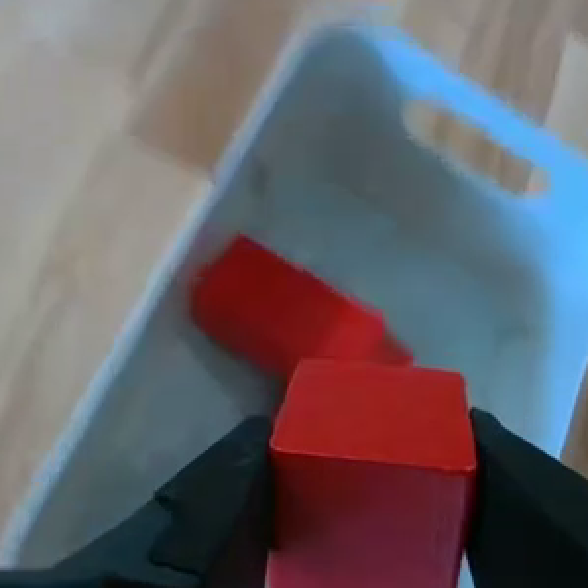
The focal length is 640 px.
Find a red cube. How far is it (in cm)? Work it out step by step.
Pixel: (374, 457)
Endpoints: (275, 478), (470, 501)
Apparent size = √((470 − 275)² + (501 − 478)²) = 196 px
True size ≈ 2.7 cm
Distance from the camera = focal length × true size ÷ apparent size = 640 × 2.7 ÷ 196 = 8.8 cm
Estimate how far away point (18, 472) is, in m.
0.21
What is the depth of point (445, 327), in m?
0.27
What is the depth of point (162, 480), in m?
0.22
